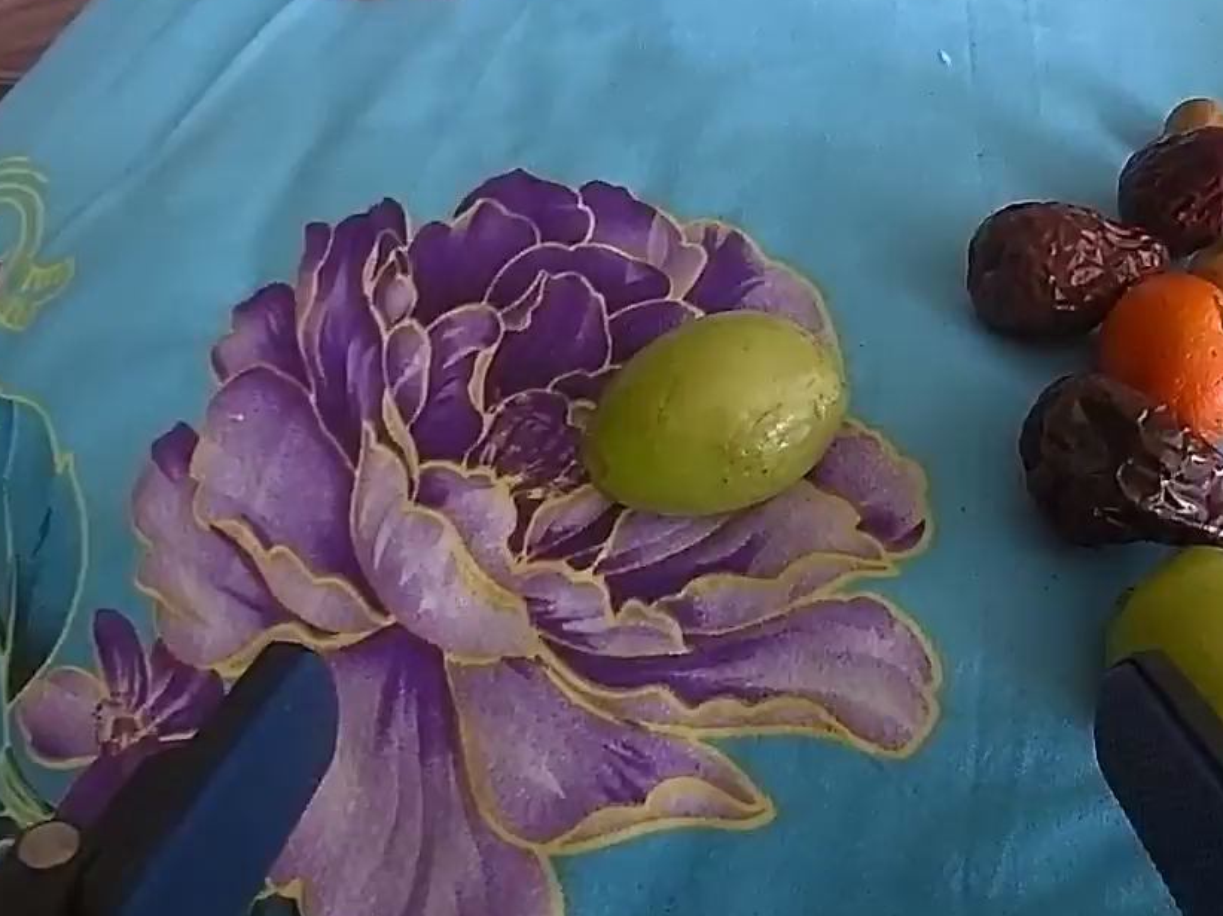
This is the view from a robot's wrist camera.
grip width for the green fruit at (722, 412) (centimeters): 3.7
depth order the blue floral cloth vs the green fruit at (722, 412) - farther: green fruit
the green fruit at (722, 412) length estimate (centimeters): 5.3
